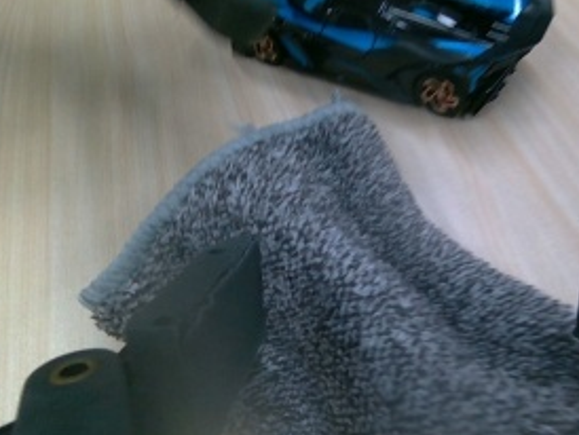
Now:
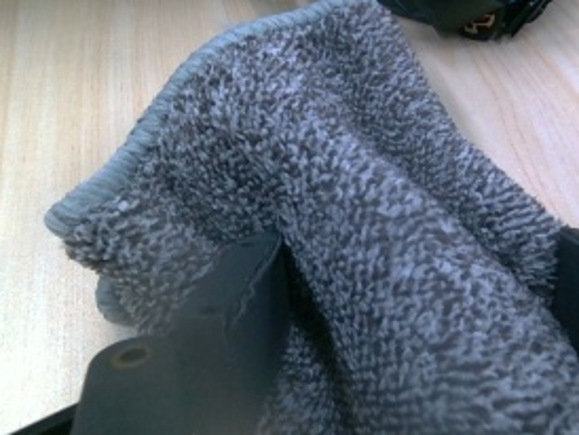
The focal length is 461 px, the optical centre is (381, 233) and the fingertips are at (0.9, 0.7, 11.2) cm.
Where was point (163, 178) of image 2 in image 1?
[176, 247]
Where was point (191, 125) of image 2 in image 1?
[208, 209]
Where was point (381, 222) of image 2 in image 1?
[356, 300]
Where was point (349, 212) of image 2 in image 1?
[333, 290]
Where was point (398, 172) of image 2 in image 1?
[371, 257]
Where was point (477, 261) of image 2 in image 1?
[427, 329]
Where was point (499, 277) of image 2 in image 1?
[444, 340]
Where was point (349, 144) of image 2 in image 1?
[336, 235]
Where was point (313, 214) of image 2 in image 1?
[305, 289]
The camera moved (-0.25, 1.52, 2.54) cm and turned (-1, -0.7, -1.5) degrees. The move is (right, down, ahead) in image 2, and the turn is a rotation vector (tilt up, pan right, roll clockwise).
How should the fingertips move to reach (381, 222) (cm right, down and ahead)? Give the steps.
Match in image 1: (356, 300)
Lens distortion: small
Corrected for the turn = (356, 300) rotated by (1, 0.7, 1.5) degrees = (360, 291)
Parallax in y = 291 − 222 = 69 px
Pixels from centre = 291 − 233 = 58 px
Depth = (focal length × move down − pixels from centre × move ahead) / parallax = (461 × 1.52 − 58 × 2.54) / 69 = (700.72 − 147.32) / 69 = 553.4 / 69 = 8.0 cm
Right of the camera = (x − centre x) × depth / focal length = (381 − 381) × 8.0 / 461 = 0.0 cm
Down from the camera = (y − centre y) × depth / focal length = (222 − 233) × 8.0 / 461 = -0.2 cm
From the fingertips = (right, down, depth) − fingertips = (0.0, -0.2, 8.0) − (0.9, 0.7, 11.2) = (-0.9, -0.9, -3.2) cm
Between the fingers? maybe
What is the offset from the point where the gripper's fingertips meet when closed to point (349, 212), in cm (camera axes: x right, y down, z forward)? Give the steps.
Match in image 1: (333, 290)
Lens distortion: small
Corrected for the turn = (333, 290) rotated by (1, 0.7, 1.5) degrees = (337, 281)
Parallax in y = 281 − 212 = 69 px
Pixels from centre = 281 − 233 = 48 px
Depth = (focal length × move down − pixels from centre × move ahead) / parallax = (461 × 1.52 − 48 × 2.54) / 69 = (700.72 − 121.92) / 69 = 578.8 / 69 = 8.4 cm
Right of the camera = (x − centre x) × depth / focal length = (349 − 381) × 8.4 / 461 = -0.6 cm
Down from the camera = (y − centre y) × depth / focal length = (212 − 233) × 8.4 / 461 = -0.4 cm
From the fingertips = (right, down, depth) − fingertips = (-0.6, -0.4, 8.4) − (0.9, 0.7, 11.2) = (-1.5, -1.1, -2.8) cm
Between the fingers? no
